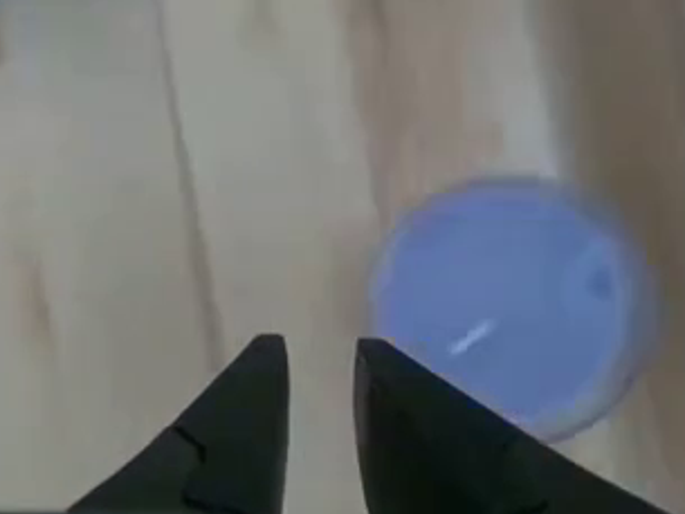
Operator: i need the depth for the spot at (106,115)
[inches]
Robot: 7.0 inches
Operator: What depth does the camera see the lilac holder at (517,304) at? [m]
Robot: 0.145 meters
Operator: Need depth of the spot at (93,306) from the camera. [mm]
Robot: 180 millimeters
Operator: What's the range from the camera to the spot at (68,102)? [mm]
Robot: 179 millimeters
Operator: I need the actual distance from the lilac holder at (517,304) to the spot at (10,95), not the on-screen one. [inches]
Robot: 5.3 inches
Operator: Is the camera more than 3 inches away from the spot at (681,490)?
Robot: yes
